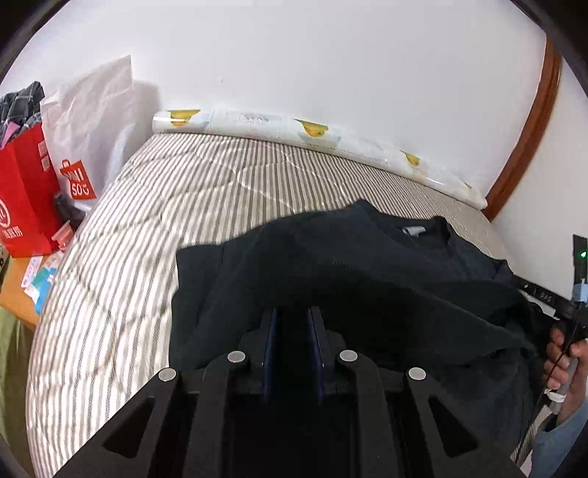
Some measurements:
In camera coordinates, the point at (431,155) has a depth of 46.0 cm.
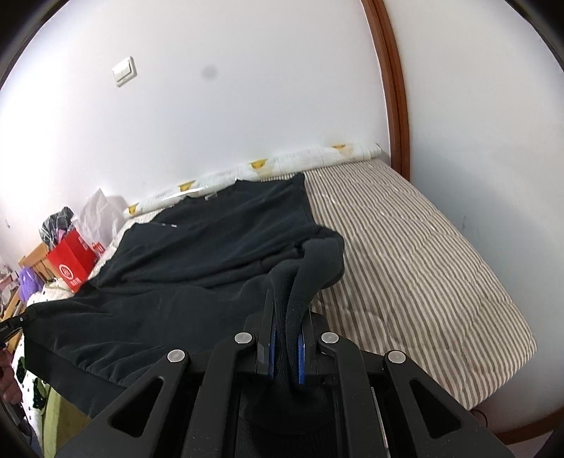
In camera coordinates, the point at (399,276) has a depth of 24.7 cm.
